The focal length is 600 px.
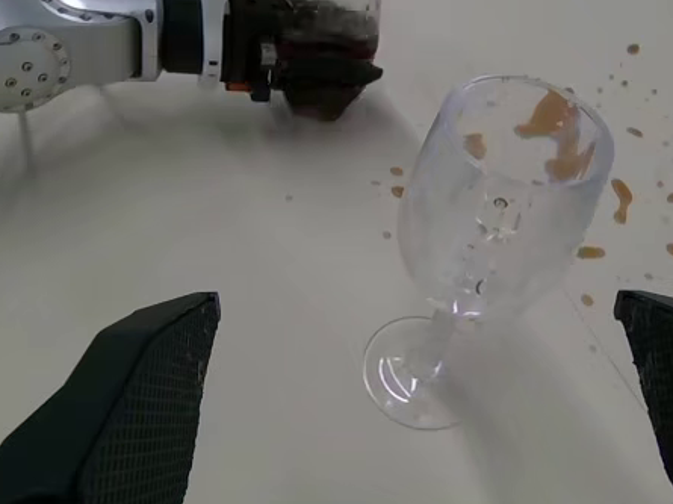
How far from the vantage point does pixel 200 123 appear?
0.426 m

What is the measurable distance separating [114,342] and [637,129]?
1.620ft

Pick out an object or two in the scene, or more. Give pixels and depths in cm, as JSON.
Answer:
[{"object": "bottle", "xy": [328, 17], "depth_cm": 37.9}]

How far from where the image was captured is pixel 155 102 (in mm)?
434

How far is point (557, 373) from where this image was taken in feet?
1.091

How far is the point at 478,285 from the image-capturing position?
0.212 m

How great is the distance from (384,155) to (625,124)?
8.22 inches

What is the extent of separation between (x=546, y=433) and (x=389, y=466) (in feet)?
0.286

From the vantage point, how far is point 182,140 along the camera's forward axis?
415 millimetres

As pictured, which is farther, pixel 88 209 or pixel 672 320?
pixel 88 209

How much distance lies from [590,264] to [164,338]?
1.170 feet

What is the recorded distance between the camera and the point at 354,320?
341 millimetres

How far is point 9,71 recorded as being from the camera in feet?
1.037

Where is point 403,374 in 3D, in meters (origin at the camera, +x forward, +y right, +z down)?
(0.323, 0.037, 0.067)

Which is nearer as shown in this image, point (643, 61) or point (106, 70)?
point (106, 70)

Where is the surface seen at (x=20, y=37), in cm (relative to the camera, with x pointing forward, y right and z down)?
(30.8, -16.0, -10.9)

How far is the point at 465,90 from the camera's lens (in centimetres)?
20.5

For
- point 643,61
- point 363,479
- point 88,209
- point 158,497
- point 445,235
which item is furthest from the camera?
point 643,61
